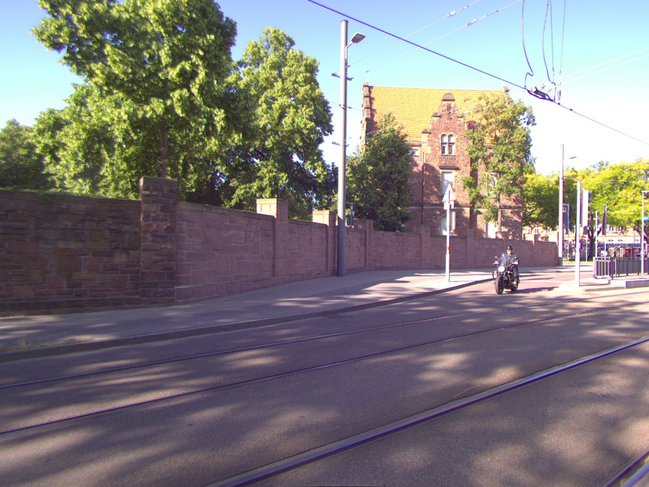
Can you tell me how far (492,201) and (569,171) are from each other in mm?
28820

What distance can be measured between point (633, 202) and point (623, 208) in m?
1.15

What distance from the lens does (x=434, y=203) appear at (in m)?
42.9

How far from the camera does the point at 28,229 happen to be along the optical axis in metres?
8.02

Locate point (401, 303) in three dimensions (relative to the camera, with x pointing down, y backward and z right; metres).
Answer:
(1.53, -10.44, 2.05)

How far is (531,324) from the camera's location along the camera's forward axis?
7846mm

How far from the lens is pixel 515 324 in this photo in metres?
7.73

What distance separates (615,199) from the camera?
48.8 m

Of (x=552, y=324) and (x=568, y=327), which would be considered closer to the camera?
(x=568, y=327)

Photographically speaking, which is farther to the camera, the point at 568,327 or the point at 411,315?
the point at 411,315

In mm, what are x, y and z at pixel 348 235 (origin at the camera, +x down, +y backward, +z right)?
(-385, -19119, 1157)

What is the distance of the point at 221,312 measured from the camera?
8.16m

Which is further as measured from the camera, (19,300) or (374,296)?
(374,296)

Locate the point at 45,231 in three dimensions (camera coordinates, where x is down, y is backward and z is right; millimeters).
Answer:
(-230, -8148, -5475)

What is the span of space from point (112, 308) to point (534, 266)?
27573 mm

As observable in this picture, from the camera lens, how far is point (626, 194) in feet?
148

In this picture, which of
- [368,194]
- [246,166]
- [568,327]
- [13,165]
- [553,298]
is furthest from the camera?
[13,165]

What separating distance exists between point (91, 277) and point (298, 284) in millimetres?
5816

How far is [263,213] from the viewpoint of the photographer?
1255 cm

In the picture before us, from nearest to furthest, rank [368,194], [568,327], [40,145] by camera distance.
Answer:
1. [568,327]
2. [40,145]
3. [368,194]

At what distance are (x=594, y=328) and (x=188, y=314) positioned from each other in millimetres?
7724

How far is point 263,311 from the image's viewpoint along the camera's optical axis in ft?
27.7

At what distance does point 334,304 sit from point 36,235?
6.21 metres
